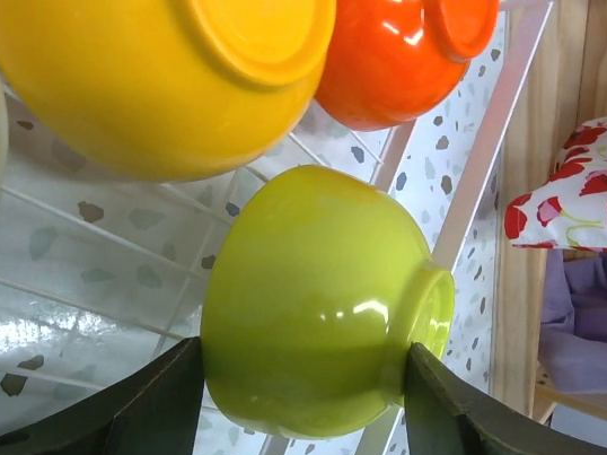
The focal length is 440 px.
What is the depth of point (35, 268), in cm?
18.0
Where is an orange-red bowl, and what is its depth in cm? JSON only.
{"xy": [399, 53], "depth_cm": 18.2}
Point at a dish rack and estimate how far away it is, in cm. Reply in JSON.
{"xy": [86, 270], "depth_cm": 19.5}
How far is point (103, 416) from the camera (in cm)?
8.2
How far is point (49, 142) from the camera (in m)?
0.175
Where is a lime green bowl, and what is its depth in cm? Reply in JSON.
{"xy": [326, 285], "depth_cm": 12.9}
